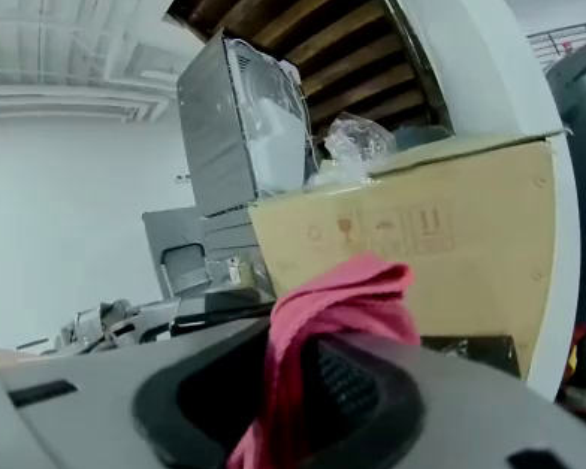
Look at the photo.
[request] what depth is point (352,290) at
A: 7 inches B: 4 inches
[reply] B
[request] Estimate the camera's range to point (337,332).
A: 8 inches B: 14 inches C: 4 inches D: 2 inches
[reply] C
[request] What's the camera's distance to the cloth at (323,317)?
A: 4 inches B: 6 inches C: 11 inches D: 8 inches
[reply] A
[request] Say the depth of point (284,241).
A: 10 inches B: 17 inches C: 30 inches D: 50 inches
[reply] B
[request] Depth-wise, how much farther is point (268,138) than point (422,230)?
A: 24 inches B: 37 inches C: 59 inches D: 92 inches
[reply] A
[request] Depth reading at point (488,268)?
A: 6 inches B: 10 inches
[reply] B
[request] Estimate the camera's range to point (343,208).
A: 7 inches B: 13 inches C: 26 inches D: 51 inches
[reply] B
[request] Not the pixel distance, the real one: how far is point (343,208) from point (337,332)?
A: 10 inches B: 16 inches
[reply] A
